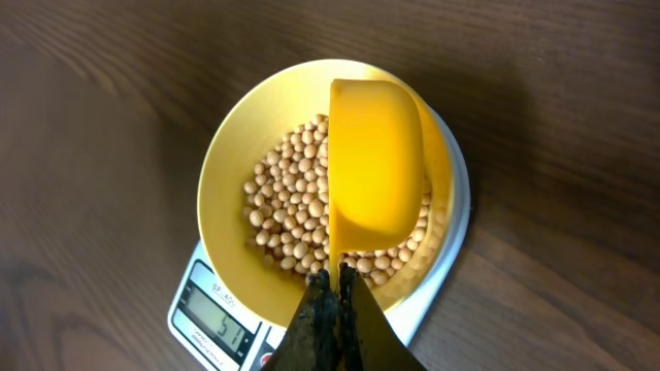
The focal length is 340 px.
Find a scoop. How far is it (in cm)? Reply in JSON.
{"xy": [374, 134], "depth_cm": 10.8}
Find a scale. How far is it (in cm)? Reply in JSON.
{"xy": [228, 336], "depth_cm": 22.2}
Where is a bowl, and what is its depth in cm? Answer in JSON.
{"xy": [278, 106], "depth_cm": 17.7}
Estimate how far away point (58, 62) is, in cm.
39.6
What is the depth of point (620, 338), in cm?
16.2
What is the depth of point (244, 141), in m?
0.183
